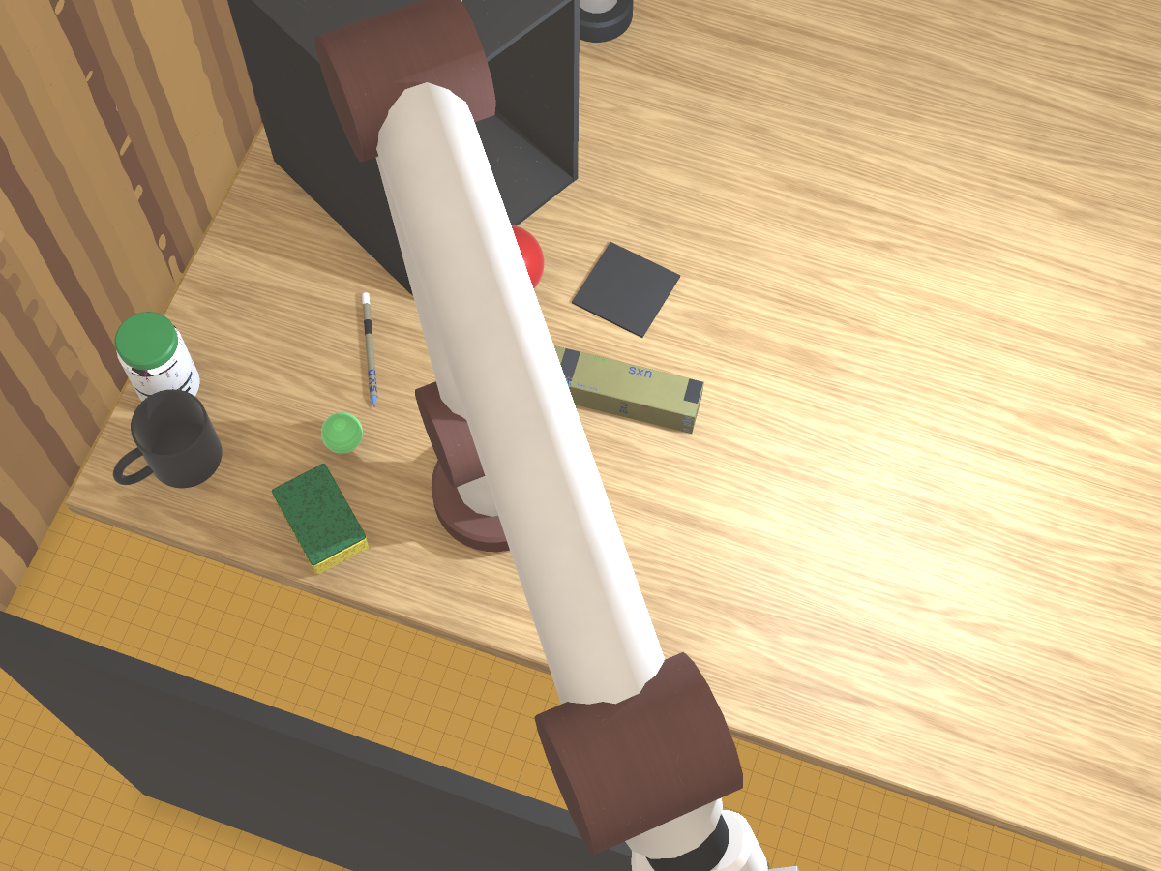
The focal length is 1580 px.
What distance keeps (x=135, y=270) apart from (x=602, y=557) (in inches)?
60.57

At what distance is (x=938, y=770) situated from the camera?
60.50 inches

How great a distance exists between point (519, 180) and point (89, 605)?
0.99m

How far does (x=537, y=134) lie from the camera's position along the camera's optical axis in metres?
1.81

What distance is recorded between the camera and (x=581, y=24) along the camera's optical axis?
6.160 feet

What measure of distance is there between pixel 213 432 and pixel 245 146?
1.14 metres

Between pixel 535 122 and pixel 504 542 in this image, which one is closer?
pixel 504 542

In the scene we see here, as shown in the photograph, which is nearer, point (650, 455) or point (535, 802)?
point (535, 802)

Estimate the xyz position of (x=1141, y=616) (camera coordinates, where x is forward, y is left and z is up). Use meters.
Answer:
(1.605, -0.569, -0.184)

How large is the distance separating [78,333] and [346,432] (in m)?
0.81

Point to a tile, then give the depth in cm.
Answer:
(626, 289), 175.7 cm

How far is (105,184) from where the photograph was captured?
87.08 inches

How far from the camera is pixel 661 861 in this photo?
108.3cm

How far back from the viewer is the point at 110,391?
2.43m

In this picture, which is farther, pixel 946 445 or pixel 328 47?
pixel 946 445

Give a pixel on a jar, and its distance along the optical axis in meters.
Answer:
(155,355), 1.597 meters

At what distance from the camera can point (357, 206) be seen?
169.6cm

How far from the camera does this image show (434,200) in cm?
112.4

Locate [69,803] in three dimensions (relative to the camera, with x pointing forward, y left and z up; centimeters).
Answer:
(219.9, 71.2, -51.2)
